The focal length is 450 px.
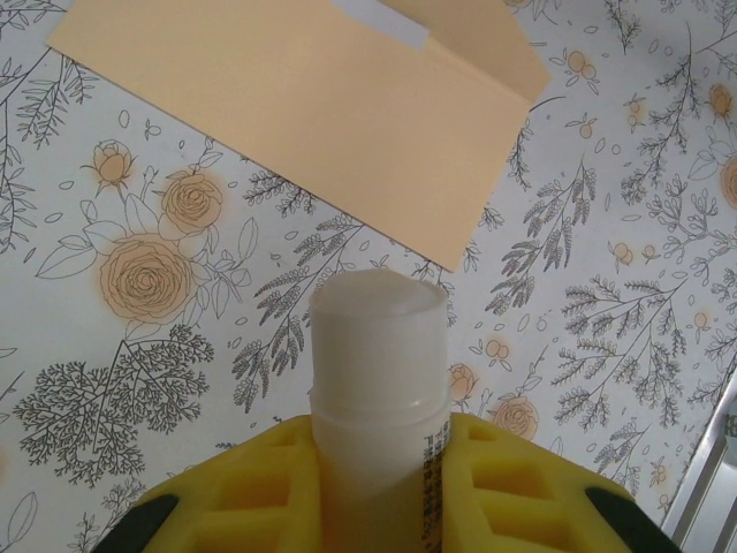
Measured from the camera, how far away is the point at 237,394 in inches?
8.28

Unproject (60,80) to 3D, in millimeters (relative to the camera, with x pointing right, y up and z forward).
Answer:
(-142, 90, 202)

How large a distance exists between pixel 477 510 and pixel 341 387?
2.6cm

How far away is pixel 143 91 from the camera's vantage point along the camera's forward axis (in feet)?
0.686

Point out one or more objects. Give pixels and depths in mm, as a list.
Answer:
- envelope (289,103): 224 mm
- pale strip (380,17): 238 mm
- white tube (378,370): 68 mm

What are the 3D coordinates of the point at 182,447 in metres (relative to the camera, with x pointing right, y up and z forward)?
(-0.087, -0.078, 0.203)

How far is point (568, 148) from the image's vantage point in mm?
260

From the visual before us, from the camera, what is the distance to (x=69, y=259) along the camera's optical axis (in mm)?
198

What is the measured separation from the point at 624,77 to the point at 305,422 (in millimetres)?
291

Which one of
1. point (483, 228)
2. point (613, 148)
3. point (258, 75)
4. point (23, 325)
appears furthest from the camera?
point (613, 148)

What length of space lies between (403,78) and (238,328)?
0.155m

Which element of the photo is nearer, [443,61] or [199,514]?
[199,514]

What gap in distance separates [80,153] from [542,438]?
27.2 centimetres

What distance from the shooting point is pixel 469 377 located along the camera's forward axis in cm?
23.7

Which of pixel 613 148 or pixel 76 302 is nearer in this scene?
pixel 76 302

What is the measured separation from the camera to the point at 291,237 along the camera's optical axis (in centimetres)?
22.1

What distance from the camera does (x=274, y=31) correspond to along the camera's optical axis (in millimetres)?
224

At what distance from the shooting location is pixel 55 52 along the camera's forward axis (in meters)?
0.203
